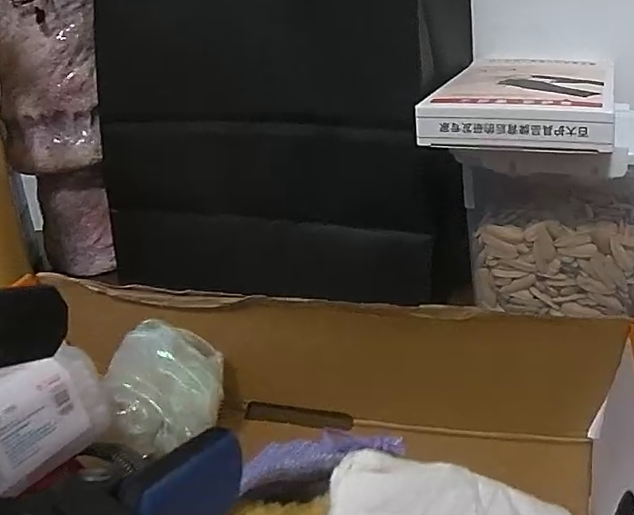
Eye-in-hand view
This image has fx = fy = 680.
Looking through the camera, the flat white packet at <521, 110> is about 12.0 inches away.
Checking pixel <416, 332> against pixel <425, 197>, the farther from the camera turns out to be pixel <425, 197>.
From the look of it, pixel <266, 138> is 16.6 inches from the camera.
Out of pixel <626, 379> and pixel <263, 247>, closest to the camera is pixel <626, 379>.
The distance from the camera to pixel <40, 342> is 6.2 inches.
The flat white packet at <521, 110> and pixel <425, 197> sit about 3.6 inches from each other.
The distance between the camera and pixel <389, 363> comes out to 12.2 inches.
